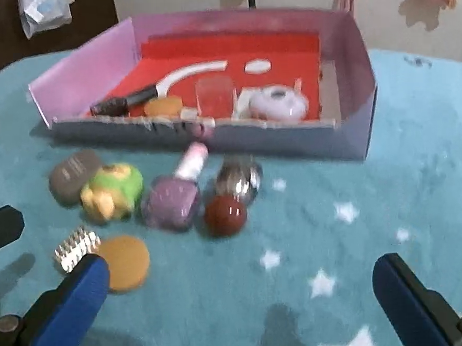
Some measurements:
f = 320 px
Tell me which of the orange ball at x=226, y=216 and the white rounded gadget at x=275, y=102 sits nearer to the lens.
orange ball
